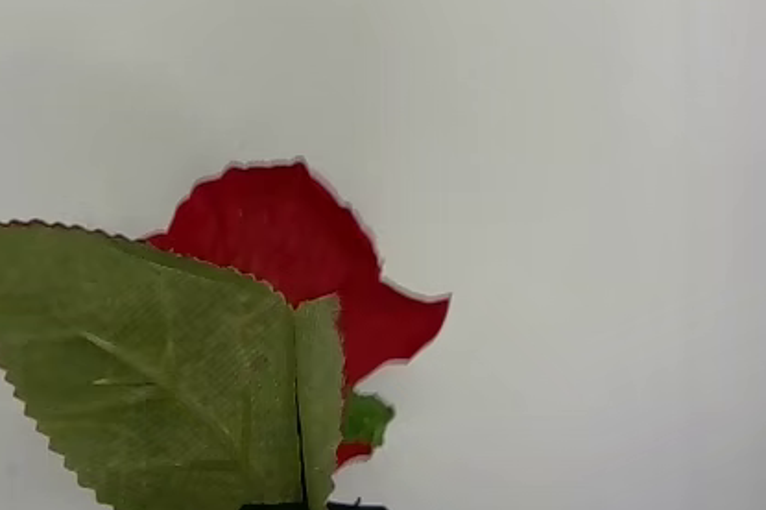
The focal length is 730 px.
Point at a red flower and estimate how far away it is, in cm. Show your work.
Pixel: (285, 228)
Edge pixels: (201, 183), (423, 346)
Size in the image = √((423 - 201)² + (346 - 183)²) = 275 px
Real size ≈ 10.4 cm
Depth = focal length × real size / size in the image = 730 × 10.4 / 275 = 27.6 cm
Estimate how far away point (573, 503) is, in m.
0.293
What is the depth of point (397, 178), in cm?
28.3
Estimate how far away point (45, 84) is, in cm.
24.2
